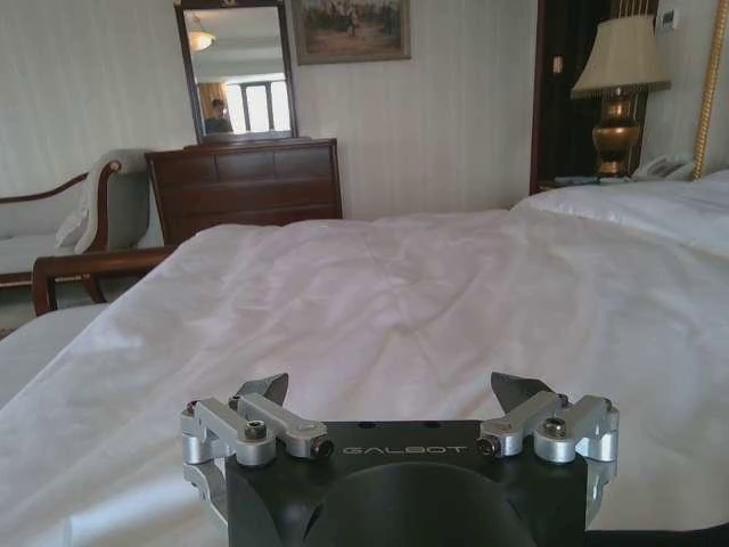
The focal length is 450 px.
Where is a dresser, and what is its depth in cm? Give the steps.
Pixel: (279, 182)
Opposite edges: (156, 199), (337, 171)
Size in pixels = √((337 − 156)² + (199 − 171)²) = 183 px
Physical size ≈ 114.0 cm
Distance = focal length × physical size / size in pixels = 450 × 114.0 / 183 = 280.3 cm
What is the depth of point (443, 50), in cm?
323.6
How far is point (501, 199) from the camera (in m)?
3.64
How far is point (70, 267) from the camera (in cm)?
138.9
